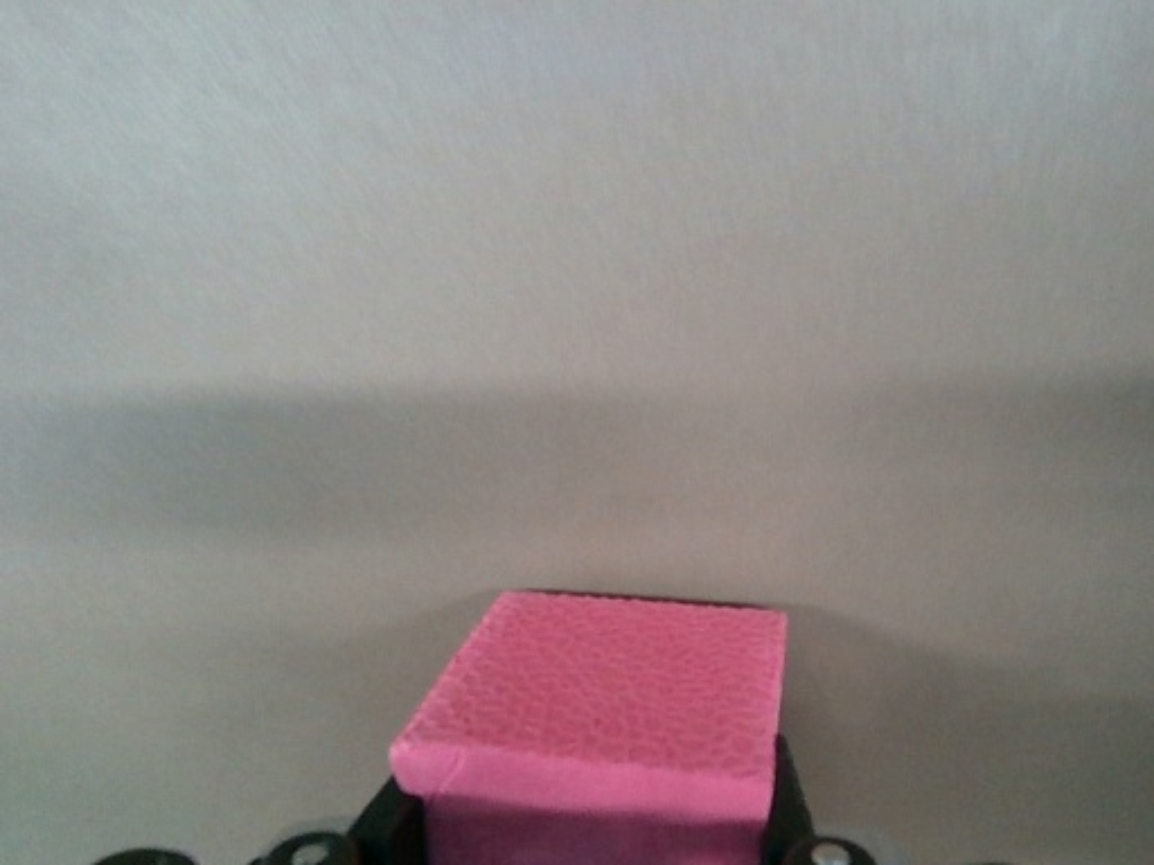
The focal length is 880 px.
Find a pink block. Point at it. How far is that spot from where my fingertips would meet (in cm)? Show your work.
Where the fingertips would meet: pixel (601, 806), depth ≈ 16.4 cm
Pink block: pixel (587, 753), depth ≈ 12.5 cm
Ahead = object depth - fingertip depth = 12.5 - 16.4 = -3.9 cm
Right of the fingertips ≈ 0.0 cm
Down from the fingertips ≈ -2.3 cm
Total distance = √(ahead² + right² + down²) = √((-3.9)² + 0.0² + (-2.3)²) = 4.5 cm
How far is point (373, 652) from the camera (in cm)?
19.2
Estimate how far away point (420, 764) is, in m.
0.13
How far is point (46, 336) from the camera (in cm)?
18.1
